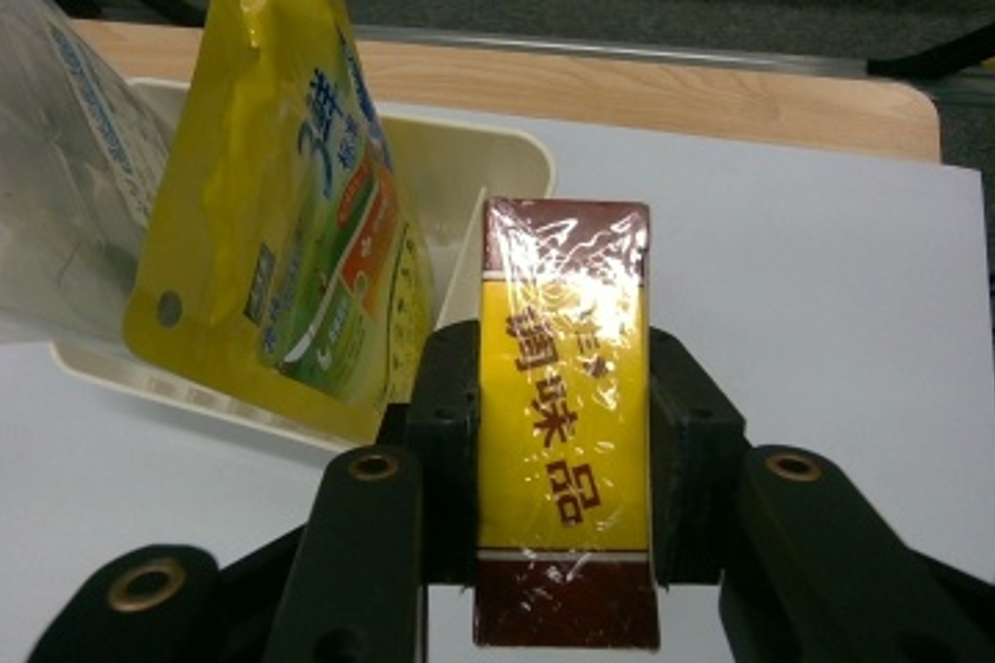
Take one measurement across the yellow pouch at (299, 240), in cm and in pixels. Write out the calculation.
True size ≈ 10.3 cm
Opposite edges: (254, 401), (353, 48)
Size in pixels = √((353 − 254)² + (401 − 48)²) = 367 px
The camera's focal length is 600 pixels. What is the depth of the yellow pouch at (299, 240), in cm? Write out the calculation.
Distance from the camera = focal length × true size ÷ size in pixels = 600 × 10.3 ÷ 367 = 16.8 cm
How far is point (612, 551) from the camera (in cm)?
8.1
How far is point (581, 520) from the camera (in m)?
0.08
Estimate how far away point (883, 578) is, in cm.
5.2
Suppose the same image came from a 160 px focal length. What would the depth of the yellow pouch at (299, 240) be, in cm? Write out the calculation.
Distance from the camera = focal length × true size ÷ size in pixels = 160 × 10.3 ÷ 367 = 4.5 cm
